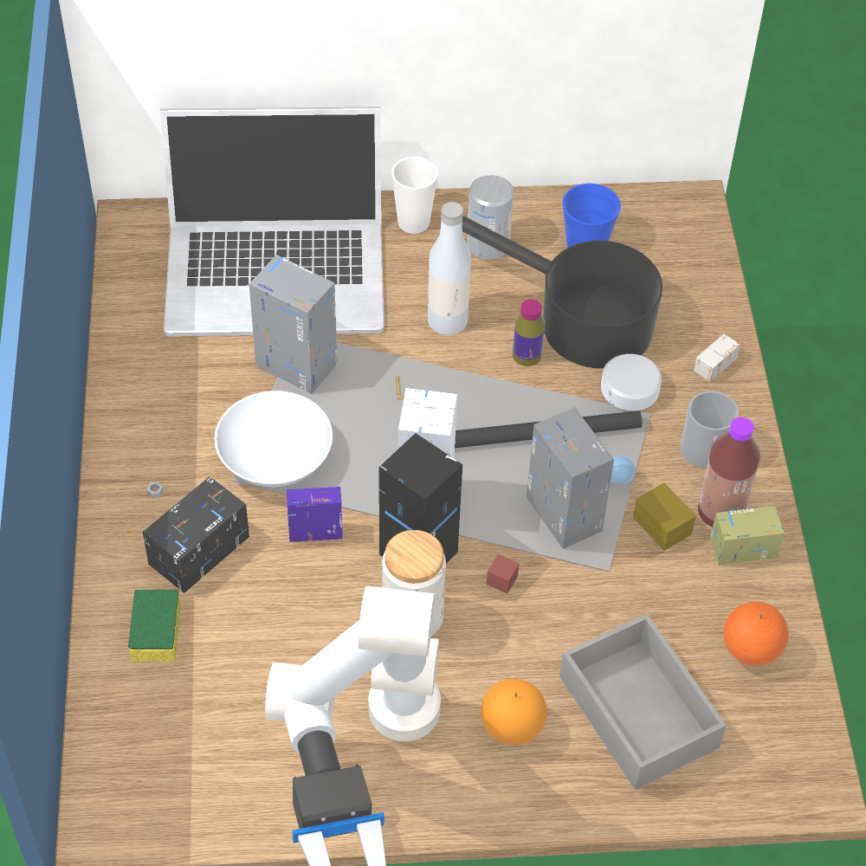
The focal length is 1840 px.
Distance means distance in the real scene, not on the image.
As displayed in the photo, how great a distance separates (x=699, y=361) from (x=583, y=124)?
43.0 centimetres

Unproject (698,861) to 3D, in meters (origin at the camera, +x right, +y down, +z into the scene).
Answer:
(0.464, 0.749, 3.225)

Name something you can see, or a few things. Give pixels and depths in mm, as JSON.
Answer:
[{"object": "box", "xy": [314, 513], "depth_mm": 2449}, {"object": "sponge", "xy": [154, 625], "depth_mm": 2367}]

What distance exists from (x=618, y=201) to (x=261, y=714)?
97.5cm

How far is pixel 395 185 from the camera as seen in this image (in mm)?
2785

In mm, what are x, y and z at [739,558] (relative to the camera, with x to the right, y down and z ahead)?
(413, 168, 2482)

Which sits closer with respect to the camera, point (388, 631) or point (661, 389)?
point (388, 631)

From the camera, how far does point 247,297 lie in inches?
108.34

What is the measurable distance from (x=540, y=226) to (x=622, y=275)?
0.590 ft

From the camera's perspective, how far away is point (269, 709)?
217.9cm

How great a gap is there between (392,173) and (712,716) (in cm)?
98.4

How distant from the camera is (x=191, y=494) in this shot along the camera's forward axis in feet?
8.027

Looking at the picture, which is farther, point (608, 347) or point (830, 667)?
point (608, 347)

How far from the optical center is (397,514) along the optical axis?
237.5cm

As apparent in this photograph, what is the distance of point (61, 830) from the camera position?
2230mm

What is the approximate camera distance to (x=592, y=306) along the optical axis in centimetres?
276.5

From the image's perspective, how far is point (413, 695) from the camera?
2262mm

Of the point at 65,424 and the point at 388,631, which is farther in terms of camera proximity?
the point at 65,424
